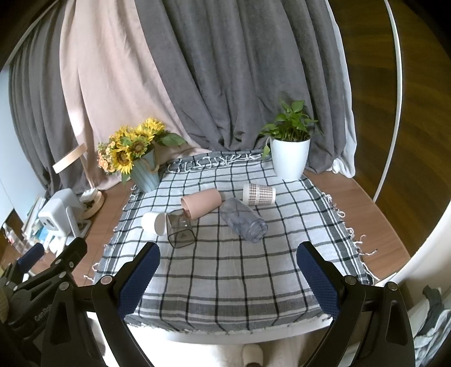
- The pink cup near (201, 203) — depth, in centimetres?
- 47.8 centimetres
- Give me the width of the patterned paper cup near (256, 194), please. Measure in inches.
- 2.2 inches
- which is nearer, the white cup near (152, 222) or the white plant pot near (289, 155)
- the white cup
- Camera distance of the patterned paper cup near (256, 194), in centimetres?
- 48.1 centimetres
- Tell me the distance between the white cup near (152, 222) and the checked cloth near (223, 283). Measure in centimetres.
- 24.2 centimetres
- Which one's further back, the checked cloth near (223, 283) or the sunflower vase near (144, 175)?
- the sunflower vase
